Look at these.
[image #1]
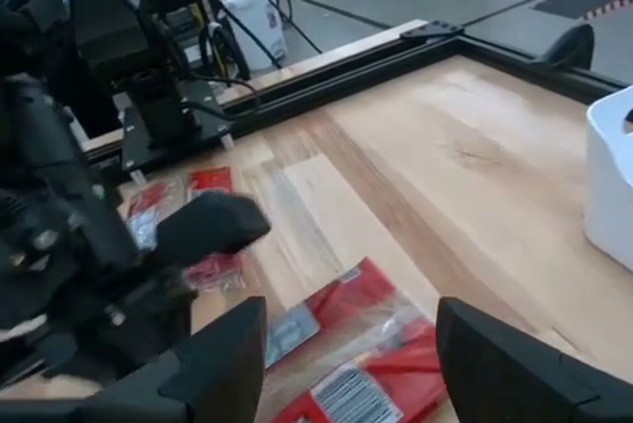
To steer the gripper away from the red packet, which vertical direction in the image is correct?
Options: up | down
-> up
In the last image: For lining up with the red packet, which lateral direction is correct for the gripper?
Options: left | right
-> right
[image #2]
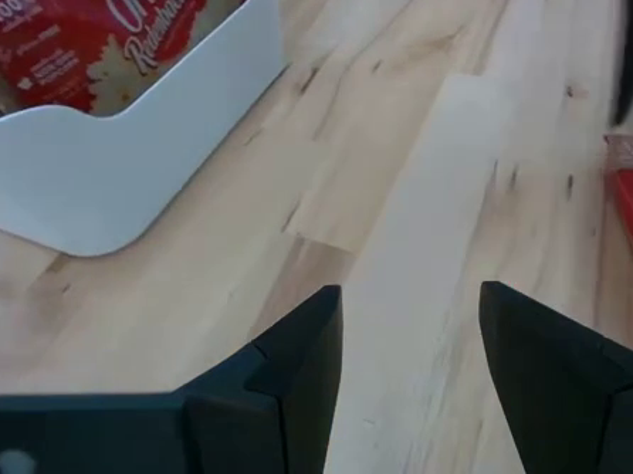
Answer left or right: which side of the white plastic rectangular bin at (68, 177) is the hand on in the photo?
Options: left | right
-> right
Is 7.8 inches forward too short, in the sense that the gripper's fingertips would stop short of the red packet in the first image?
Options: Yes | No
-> No
